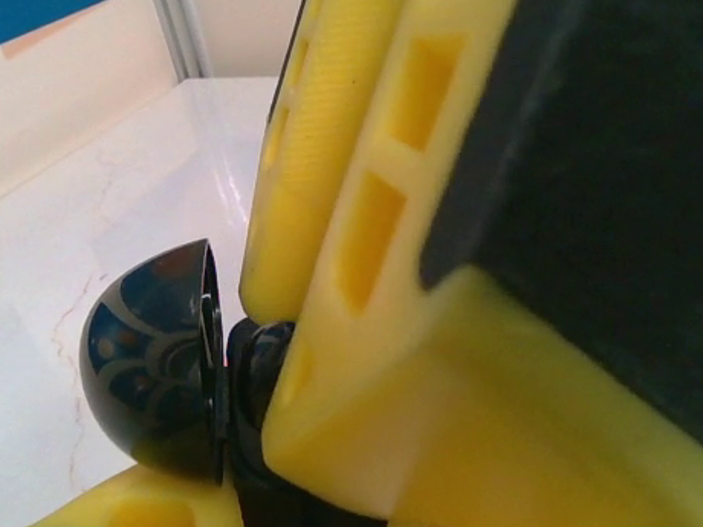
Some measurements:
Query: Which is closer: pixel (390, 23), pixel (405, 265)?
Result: Pixel (405, 265).
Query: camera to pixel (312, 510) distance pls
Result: Around 2.8 in.
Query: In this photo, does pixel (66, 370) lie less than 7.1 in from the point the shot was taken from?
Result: No.
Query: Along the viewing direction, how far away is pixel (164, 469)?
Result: Around 2.8 in.
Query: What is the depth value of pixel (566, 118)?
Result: Around 1.1 in.
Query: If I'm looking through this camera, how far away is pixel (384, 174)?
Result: Around 1.9 in.
